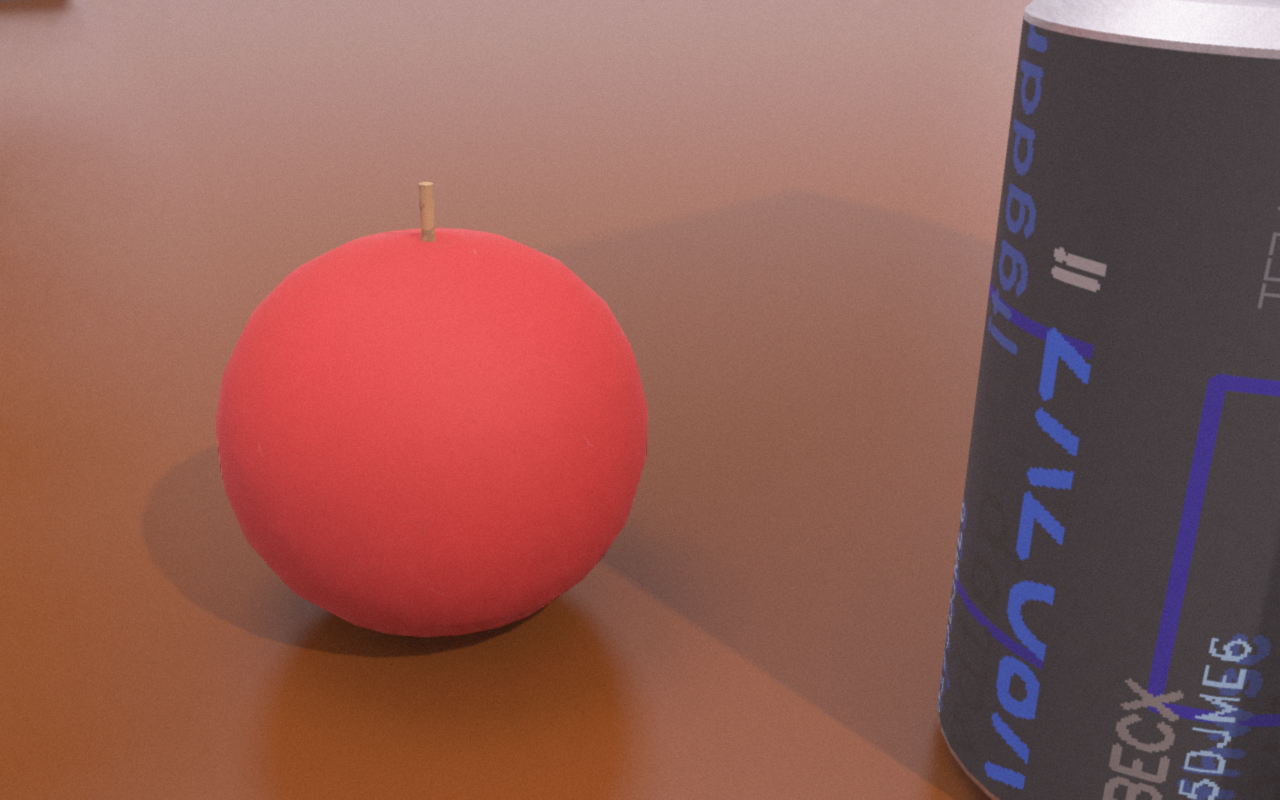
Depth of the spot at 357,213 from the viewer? Around 54 cm
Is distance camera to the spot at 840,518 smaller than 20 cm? No
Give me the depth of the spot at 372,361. Around 21 cm
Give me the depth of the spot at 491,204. Around 55 cm
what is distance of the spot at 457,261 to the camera Around 22 cm
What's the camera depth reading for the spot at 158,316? Around 41 cm
